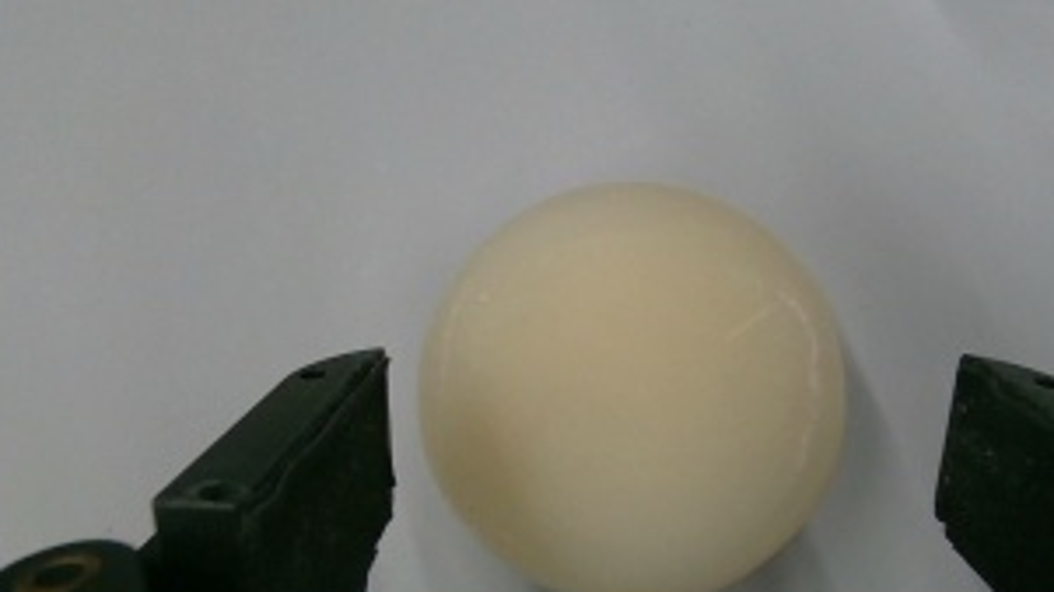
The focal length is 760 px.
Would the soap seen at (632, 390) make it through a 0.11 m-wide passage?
Yes

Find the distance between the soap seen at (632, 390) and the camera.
~11.1 cm

